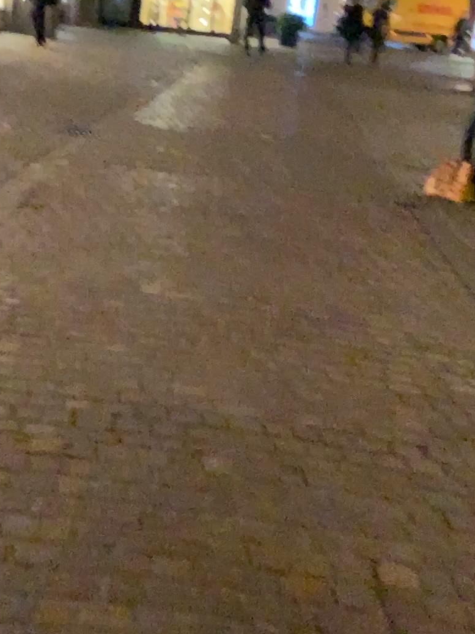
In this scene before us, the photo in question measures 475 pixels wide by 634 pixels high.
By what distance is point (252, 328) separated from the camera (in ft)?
13.3

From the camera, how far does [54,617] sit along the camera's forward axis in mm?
1998

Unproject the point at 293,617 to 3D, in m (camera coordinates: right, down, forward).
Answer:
(0.12, 0.67, 2.13)

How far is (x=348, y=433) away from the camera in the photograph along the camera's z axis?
3156 millimetres

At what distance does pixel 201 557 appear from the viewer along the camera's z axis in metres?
2.30

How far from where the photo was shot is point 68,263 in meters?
4.60

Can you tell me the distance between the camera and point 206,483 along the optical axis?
2.66 meters

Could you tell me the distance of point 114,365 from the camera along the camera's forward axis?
3.44 metres

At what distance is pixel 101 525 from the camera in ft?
7.77

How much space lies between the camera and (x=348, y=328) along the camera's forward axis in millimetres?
4286
